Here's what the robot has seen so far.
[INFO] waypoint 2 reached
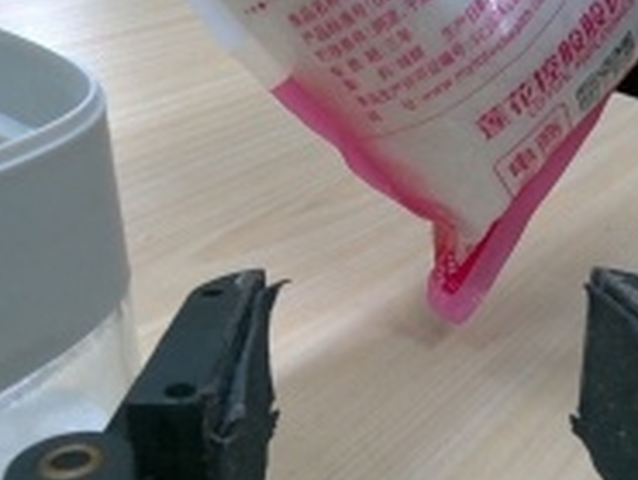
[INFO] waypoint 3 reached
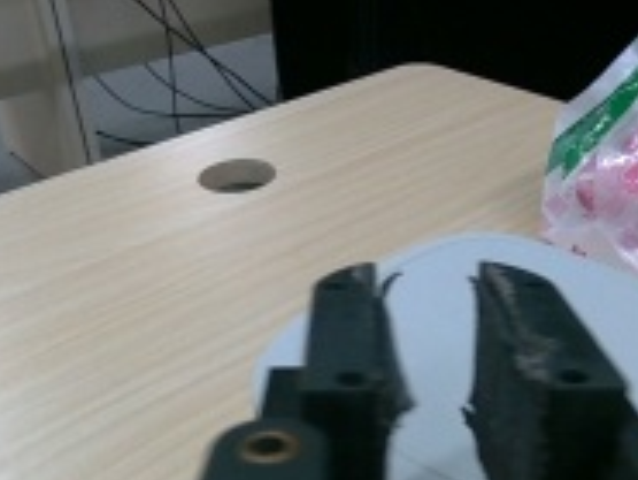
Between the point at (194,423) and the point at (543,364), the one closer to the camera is the point at (543,364).
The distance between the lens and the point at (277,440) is 2.8 inches.
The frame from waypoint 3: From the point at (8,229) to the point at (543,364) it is 15.8 inches.
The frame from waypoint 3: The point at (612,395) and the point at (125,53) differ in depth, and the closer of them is the point at (612,395).
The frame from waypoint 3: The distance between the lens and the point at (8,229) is 16.8 inches.
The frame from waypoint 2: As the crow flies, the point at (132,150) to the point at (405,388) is 6.9 inches.
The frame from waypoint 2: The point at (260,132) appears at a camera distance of 13.8 inches.
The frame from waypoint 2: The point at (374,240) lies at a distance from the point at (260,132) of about 4.0 inches.
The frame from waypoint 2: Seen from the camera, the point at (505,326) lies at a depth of 9.3 inches.
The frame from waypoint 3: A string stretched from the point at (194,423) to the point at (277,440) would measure 8.8 inches.
